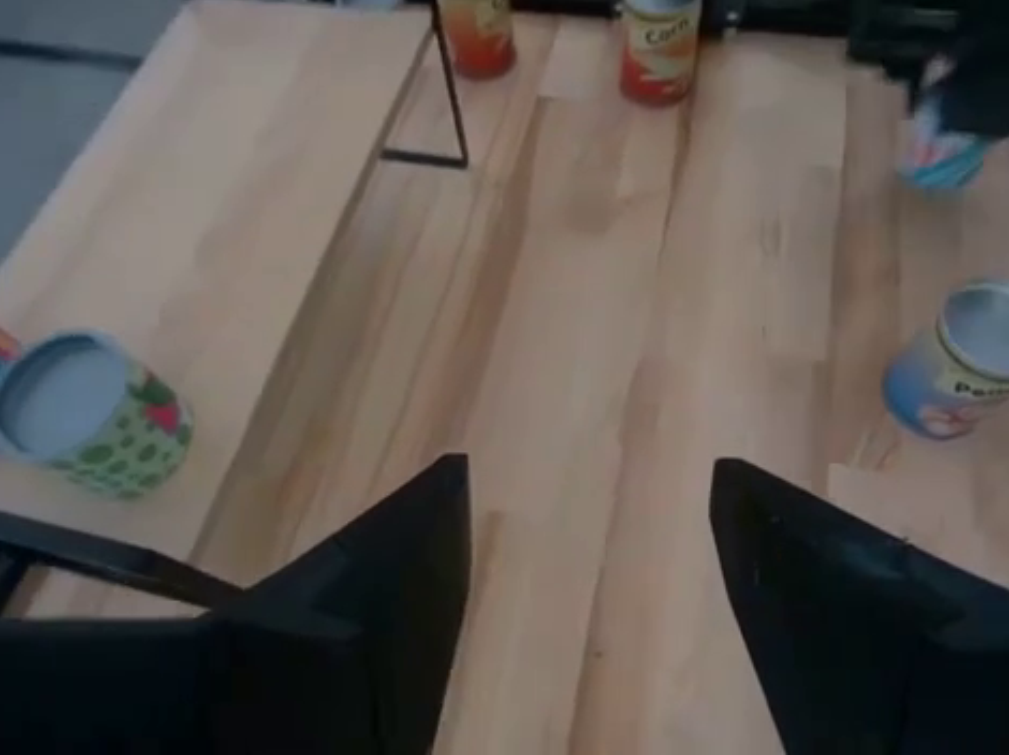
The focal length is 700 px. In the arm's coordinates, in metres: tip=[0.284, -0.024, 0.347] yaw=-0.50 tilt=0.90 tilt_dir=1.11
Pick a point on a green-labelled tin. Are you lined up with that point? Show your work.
Green-labelled tin: pixel (86, 415)
Going straight down, the gripper lands at: (594, 719)
Offset right in the image ≈ -0.221 m
Offset up in the image ≈ 0.105 m
Image right, in the arm's axes = (cos(yaw), sin(yaw)) = (cos(-0.50), sin(-0.50)) = (0.878, -0.479)
Image up, in the arm's axes = (-sin(yaw), cos(yaw)) = (0.479, 0.878)
Move = offset right * image right + offset up * image up = -0.221 * (0.878, -0.479) + 0.105 * (0.479, 0.878) = (-0.144, 0.198) m
New position = tip + move = (0.284, -0.024) + (-0.144, 0.198) = (0.140, 0.174) m
Distance to move = sqrt((-0.144)^2 + 0.198^2) = 0.245 m
Lined up (within 0.02 m)? 0.245 >= 0.02, so no
